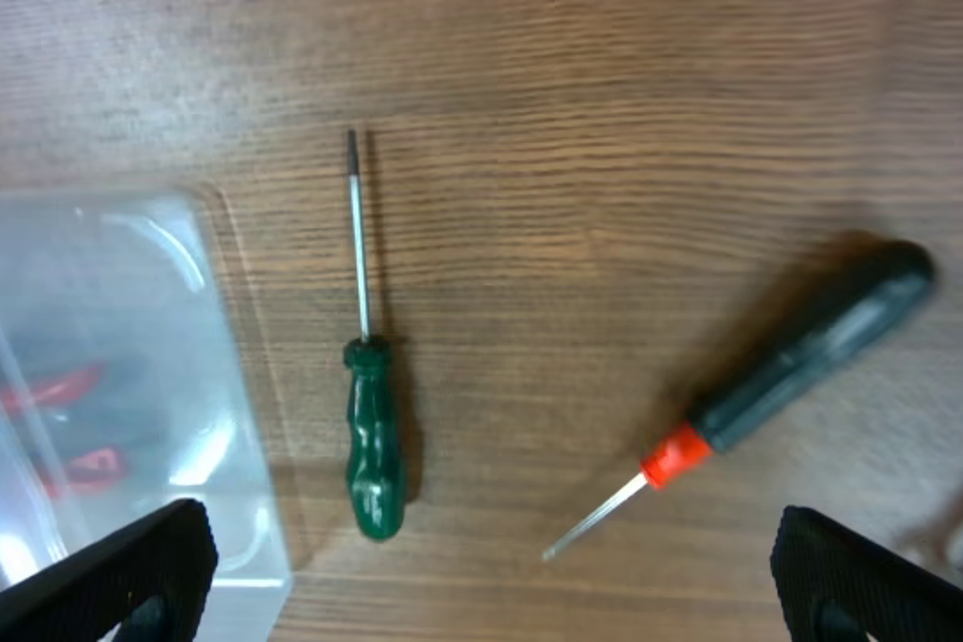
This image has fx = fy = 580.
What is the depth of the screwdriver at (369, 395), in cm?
19.2
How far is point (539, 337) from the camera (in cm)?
18.7
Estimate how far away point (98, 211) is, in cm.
19.4
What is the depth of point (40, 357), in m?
0.22
